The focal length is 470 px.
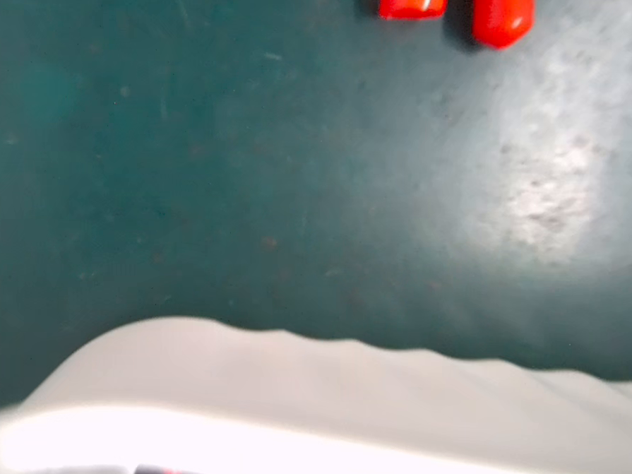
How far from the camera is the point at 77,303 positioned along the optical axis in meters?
0.108

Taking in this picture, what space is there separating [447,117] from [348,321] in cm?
4.9

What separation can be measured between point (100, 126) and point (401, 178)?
0.233 feet

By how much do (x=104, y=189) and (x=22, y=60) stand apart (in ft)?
0.113

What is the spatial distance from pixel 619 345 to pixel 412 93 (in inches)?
2.90

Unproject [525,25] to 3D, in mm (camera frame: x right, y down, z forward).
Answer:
(40, -40, 111)

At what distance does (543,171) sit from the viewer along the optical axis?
0.125m

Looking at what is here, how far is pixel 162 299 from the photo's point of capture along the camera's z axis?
0.112 metres

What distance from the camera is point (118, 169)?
0.105 m

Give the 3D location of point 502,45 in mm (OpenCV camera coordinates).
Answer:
(37, -38, 114)

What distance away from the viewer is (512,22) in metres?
0.110

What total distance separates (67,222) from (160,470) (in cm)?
5.8

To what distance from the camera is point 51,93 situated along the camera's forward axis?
0.099 m

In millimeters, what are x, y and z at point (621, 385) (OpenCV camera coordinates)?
(67, 32, 136)

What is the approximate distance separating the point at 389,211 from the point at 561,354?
52 millimetres

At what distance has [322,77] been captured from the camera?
0.112 m

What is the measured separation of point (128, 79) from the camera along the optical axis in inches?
4.04

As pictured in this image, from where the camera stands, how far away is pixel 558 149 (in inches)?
4.91
